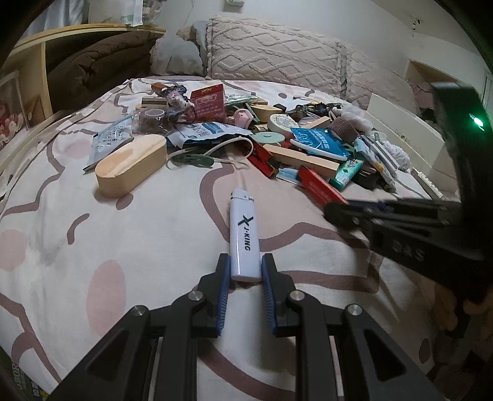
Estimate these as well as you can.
<question>Which way along the image's horizontal axis does the white lighter need to go to meet the wooden block at <122, 170>? Choose left or right.
A: right
B: left</question>
<answer>B: left</answer>
<question>Is a finger opening of 3 centimeters wide enough for the white lighter?
A: Yes
B: No</question>
<answer>A: Yes</answer>
<question>in the photo, does the wooden block at <122, 170> have to go down or up to get to the white lighter?
A: down
B: up</question>
<answer>A: down</answer>
